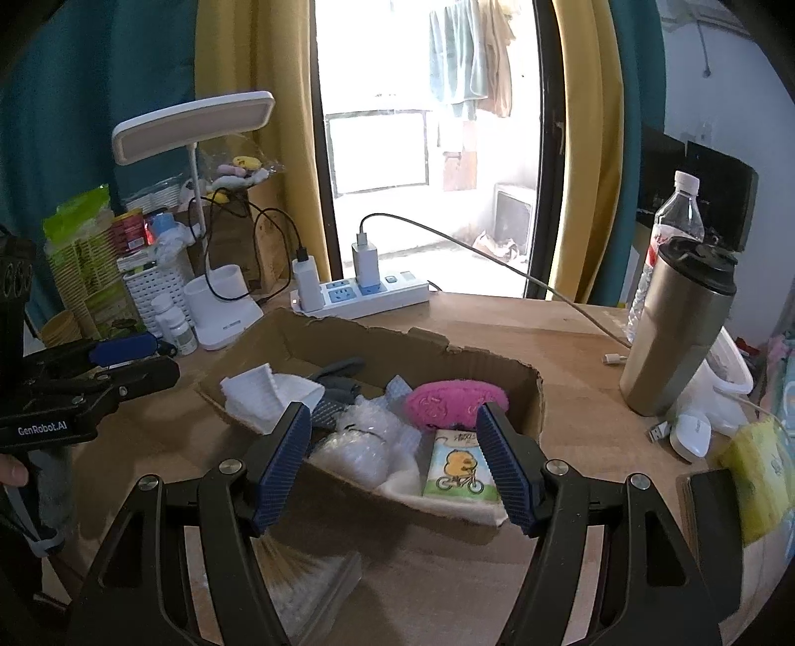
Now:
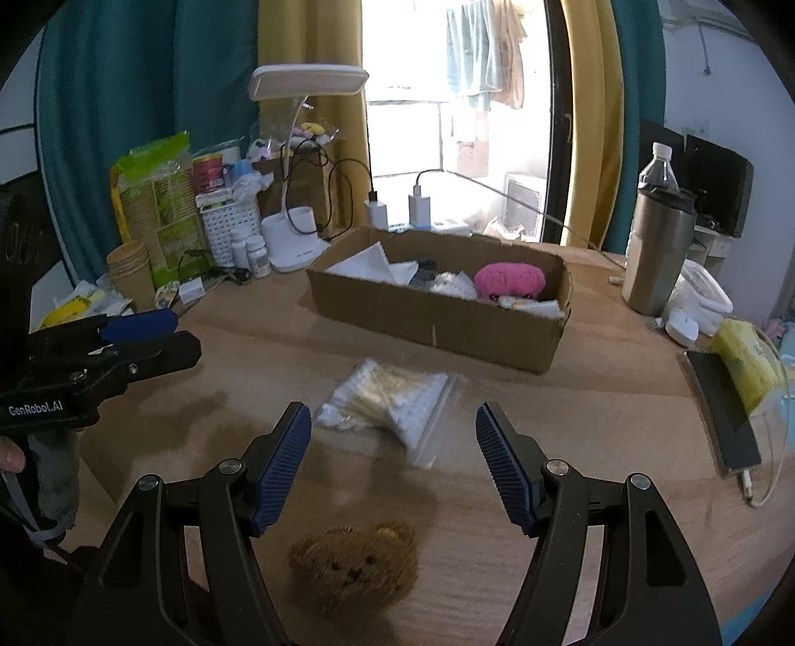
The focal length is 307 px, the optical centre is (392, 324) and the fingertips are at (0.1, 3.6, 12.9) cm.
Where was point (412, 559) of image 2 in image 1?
out of view
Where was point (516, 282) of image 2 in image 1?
[462, 413]
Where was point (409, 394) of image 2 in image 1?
[296, 583]
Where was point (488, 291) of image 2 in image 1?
[423, 420]
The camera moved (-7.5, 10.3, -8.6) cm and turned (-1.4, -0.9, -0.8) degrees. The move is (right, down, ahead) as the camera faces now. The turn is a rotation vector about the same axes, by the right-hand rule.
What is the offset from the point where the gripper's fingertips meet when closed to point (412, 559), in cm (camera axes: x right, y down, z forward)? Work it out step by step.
Same point in image 1: out of view, so can't triangulate
Depth by eye ≈ 12.9 cm
Right of the camera ≈ 1.1 cm
Down from the camera ≈ 12.6 cm
From the fingertips = (right, down, depth) − fingertips = (1.1, 12.6, 12.9) − (0.1, 3.6, 12.9) = (1.0, 9.0, 0.0) cm
If I closed now, would that point be between the fingertips? no
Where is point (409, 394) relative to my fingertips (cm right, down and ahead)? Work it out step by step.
Same point in image 1: (296, 583)
Lens distortion: too large to triangulate
Depth by eye ≈ 21.5 cm
Right of the camera = (x − centre x) × depth ÷ focal length = (409 − 392) × 21.5 ÷ 307 = 1.2 cm
Down from the camera = (y − centre y) × depth ÷ focal length = (394 − 324) × 21.5 ÷ 307 = 4.9 cm
From the fingertips = (right, down, depth) − fingertips = (1.2, 4.9, 21.5) − (0.1, 3.6, 12.9) = (1.1, 1.3, 8.6) cm
If I closed now, would that point be between the fingertips? no
